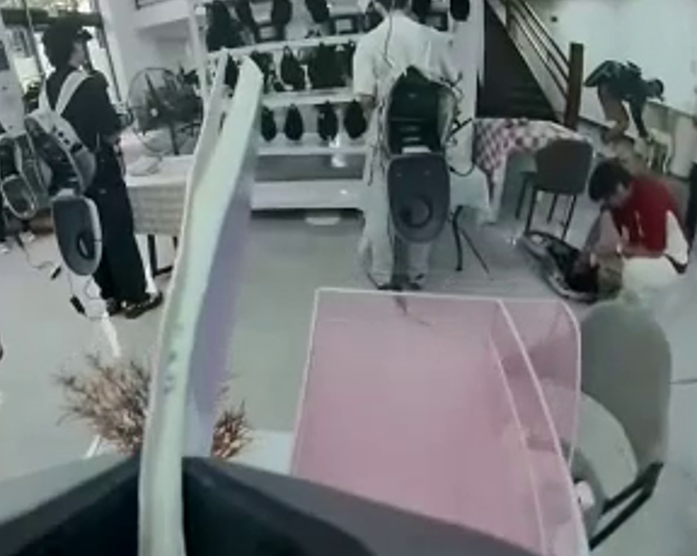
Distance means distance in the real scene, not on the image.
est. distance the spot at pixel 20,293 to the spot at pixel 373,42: 10 ft
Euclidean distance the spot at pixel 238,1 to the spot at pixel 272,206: 5 ft
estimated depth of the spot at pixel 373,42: 6 ft
